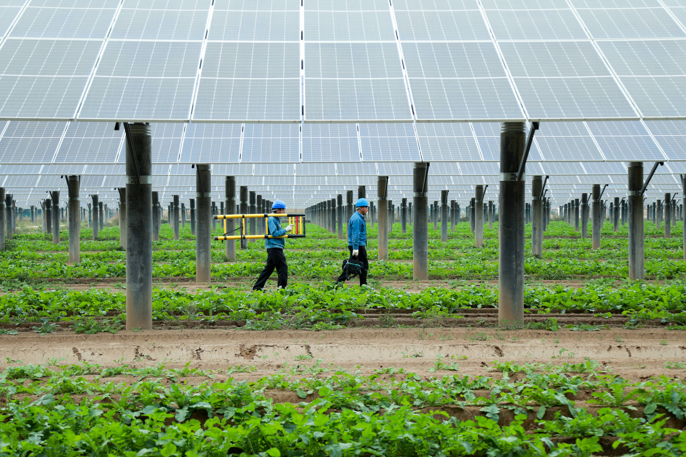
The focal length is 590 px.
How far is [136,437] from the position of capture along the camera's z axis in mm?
4676

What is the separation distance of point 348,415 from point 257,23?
8.89 m

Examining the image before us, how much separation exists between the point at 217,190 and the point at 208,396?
34.2m

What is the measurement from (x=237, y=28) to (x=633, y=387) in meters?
9.09

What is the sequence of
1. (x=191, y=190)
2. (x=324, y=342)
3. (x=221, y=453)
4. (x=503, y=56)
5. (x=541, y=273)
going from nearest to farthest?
(x=221, y=453) → (x=324, y=342) → (x=503, y=56) → (x=541, y=273) → (x=191, y=190)

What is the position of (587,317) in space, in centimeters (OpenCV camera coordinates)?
(417, 153, 1009)

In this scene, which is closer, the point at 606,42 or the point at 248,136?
the point at 606,42

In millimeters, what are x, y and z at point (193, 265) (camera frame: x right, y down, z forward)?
(-4575, 1124, 18094)

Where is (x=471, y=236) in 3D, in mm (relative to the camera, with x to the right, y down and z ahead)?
(9084, 587, 41656)

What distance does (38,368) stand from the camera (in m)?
6.75

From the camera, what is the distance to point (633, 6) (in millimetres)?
11922

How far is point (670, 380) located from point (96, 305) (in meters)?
8.86

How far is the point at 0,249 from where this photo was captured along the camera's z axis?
27.2 metres

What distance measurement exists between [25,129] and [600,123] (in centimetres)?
1715

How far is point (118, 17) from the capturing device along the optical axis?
11.3 m

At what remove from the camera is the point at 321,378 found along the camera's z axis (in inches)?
259

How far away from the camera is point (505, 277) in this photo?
9.73 metres

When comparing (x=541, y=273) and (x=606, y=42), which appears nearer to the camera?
(x=606, y=42)

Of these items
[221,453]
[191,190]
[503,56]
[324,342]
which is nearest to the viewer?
[221,453]

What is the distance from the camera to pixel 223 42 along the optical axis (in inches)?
428

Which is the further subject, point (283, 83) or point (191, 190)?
point (191, 190)

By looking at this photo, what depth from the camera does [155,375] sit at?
6.68 m

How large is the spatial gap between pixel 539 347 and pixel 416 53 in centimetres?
561
